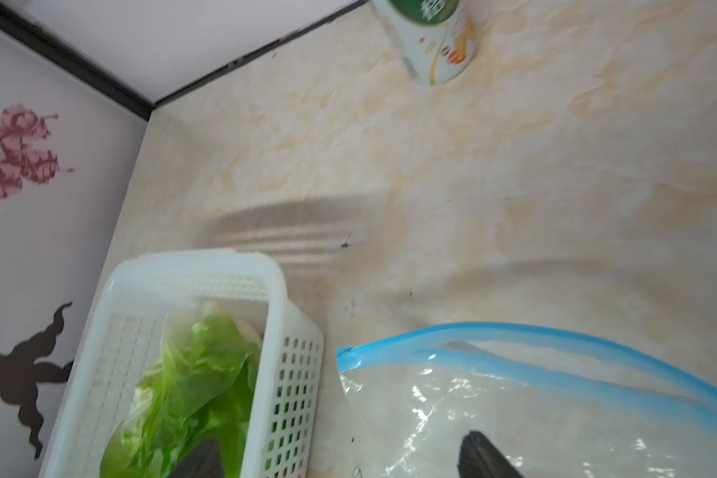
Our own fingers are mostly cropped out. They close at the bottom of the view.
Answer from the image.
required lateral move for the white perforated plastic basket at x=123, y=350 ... left
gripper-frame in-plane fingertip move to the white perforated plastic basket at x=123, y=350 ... left: 23.9 centimeters and down: 18.1 centimeters
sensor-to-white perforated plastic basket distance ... 39.4 centimeters
